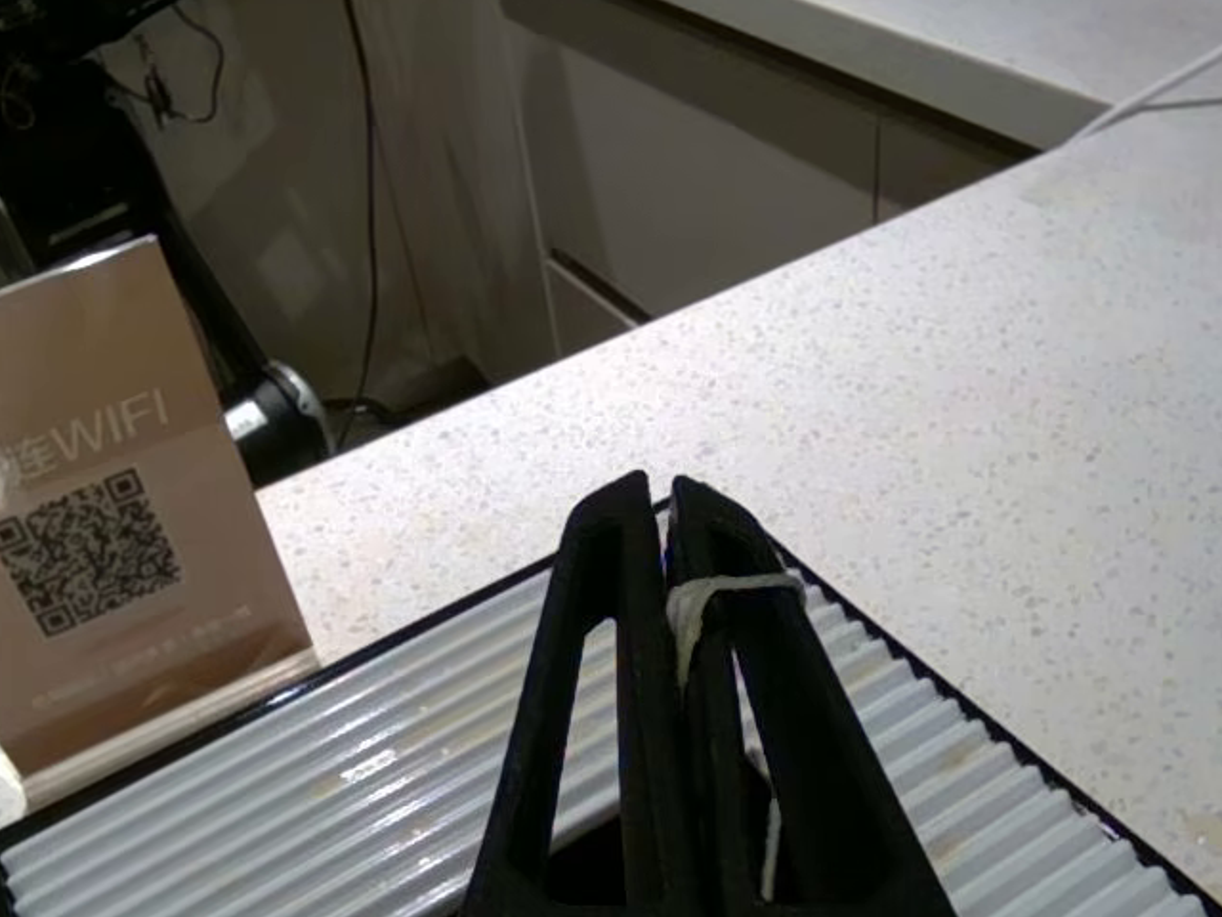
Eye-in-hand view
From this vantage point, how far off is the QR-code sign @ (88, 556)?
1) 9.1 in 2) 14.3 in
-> 2
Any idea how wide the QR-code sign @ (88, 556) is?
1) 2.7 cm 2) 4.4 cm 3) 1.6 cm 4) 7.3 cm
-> 2
